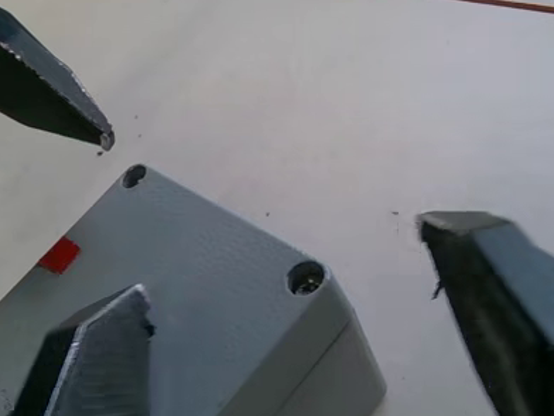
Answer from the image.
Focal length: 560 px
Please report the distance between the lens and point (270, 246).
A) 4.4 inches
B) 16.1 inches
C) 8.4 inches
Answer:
A
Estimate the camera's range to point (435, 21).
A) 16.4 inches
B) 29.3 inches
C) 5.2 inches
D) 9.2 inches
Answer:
D
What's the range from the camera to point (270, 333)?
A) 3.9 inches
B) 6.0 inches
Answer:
A
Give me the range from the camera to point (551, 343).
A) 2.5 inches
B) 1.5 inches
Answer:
A
